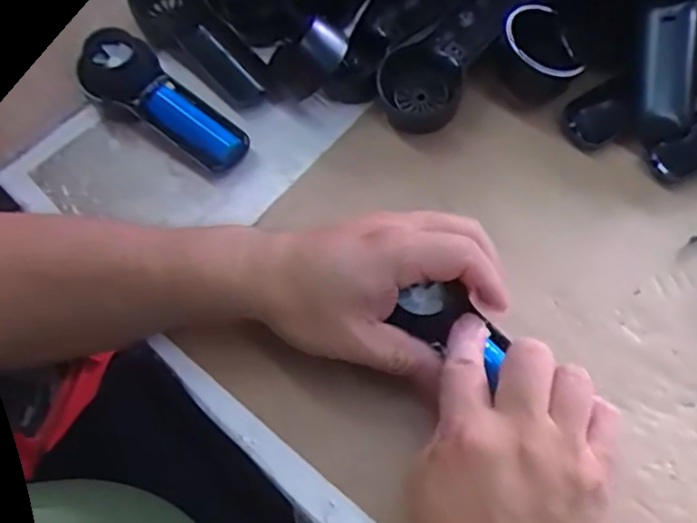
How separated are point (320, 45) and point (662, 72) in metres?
0.239

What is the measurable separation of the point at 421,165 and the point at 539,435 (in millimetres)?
232

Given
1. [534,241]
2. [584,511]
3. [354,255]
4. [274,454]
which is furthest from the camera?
[534,241]

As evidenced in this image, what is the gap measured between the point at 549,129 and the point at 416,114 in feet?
0.326

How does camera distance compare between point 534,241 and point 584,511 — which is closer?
point 584,511

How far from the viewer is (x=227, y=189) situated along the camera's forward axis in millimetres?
492

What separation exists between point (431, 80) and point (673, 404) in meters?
0.277

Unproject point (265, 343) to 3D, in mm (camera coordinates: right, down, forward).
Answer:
(-53, 52, 418)

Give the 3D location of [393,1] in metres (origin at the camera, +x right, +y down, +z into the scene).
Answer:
(0.035, -0.203, 0.510)

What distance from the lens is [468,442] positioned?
0.300 meters

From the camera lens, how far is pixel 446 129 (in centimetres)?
48.8

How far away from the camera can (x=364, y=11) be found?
51.1cm

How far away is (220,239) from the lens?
38.9cm

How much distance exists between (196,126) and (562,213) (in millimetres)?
273

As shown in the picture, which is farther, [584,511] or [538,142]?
[538,142]

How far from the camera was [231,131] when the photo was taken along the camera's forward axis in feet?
1.590

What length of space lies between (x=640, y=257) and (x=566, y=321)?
70mm

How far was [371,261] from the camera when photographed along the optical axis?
35.3 cm

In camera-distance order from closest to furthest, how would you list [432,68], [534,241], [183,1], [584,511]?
[584,511]
[534,241]
[432,68]
[183,1]

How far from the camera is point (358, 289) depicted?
0.354 metres

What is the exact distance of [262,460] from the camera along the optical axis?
1.293 feet

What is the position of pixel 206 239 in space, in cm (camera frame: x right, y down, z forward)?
(-8.5, -1.3, 39.4)

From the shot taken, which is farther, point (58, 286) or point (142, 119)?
point (142, 119)
